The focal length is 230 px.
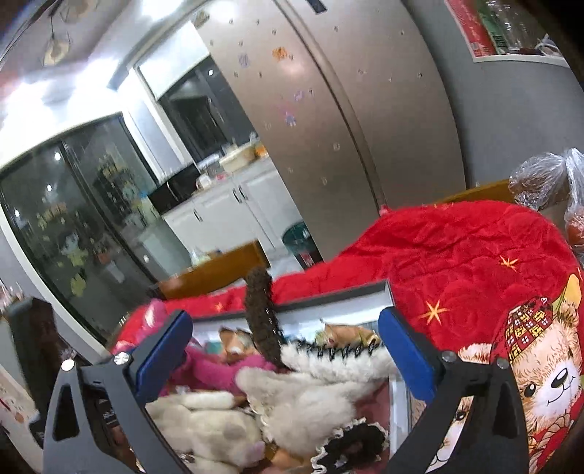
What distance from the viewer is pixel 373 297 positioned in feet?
0.719

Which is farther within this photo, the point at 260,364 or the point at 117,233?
the point at 117,233

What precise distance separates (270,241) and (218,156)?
900mm

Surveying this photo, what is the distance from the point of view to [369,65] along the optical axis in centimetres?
64.4

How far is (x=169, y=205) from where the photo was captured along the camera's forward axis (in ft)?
5.953

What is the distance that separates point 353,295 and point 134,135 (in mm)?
2563

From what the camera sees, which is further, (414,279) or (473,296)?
(414,279)

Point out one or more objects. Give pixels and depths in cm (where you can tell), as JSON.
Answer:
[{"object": "pink plush", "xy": [219, 368], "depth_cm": 20.9}, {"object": "white furry plush", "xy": [292, 393], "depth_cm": 12.6}, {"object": "plastic bag", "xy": [540, 179]}]

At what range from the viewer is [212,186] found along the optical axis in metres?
1.626

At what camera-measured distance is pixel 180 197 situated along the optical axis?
1.729 meters

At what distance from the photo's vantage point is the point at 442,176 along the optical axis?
2.750 ft

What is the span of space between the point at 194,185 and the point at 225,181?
1.468ft

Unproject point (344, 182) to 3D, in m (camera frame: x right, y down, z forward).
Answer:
(0.275, -0.290, 1.000)

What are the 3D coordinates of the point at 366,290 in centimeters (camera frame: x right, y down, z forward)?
(8.4, 4.8, 22.0)

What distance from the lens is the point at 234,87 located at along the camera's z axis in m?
0.813

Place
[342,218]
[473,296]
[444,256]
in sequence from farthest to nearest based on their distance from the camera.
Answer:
[342,218], [444,256], [473,296]

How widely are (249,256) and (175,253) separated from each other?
194.0cm

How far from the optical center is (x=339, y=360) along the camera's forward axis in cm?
16.2
